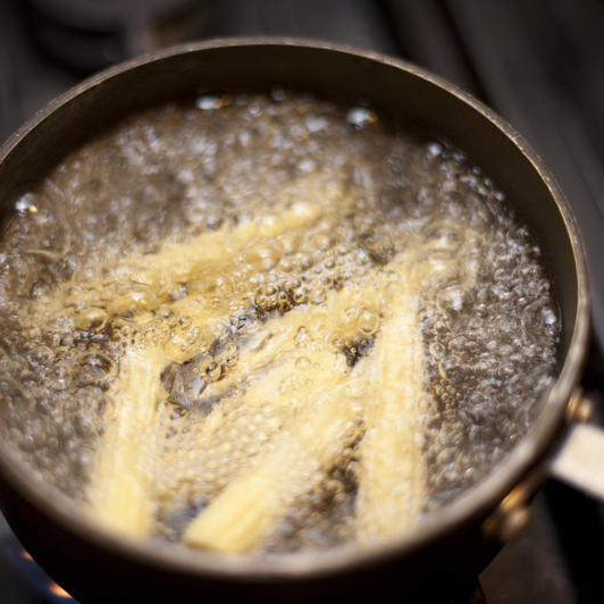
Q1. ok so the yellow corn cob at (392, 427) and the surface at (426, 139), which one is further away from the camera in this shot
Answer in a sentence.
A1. As for the yellow corn cob at (392, 427) and the surface at (426, 139), the farther away is the surface at (426, 139).

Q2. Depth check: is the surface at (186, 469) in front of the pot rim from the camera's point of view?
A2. nope

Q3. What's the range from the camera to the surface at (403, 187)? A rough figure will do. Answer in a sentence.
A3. The distance from the camera to the surface at (403, 187) is 414 mm.

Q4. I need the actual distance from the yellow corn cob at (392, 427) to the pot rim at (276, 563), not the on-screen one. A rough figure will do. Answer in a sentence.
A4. The actual distance between the yellow corn cob at (392, 427) and the pot rim at (276, 563) is close to 69 mm.

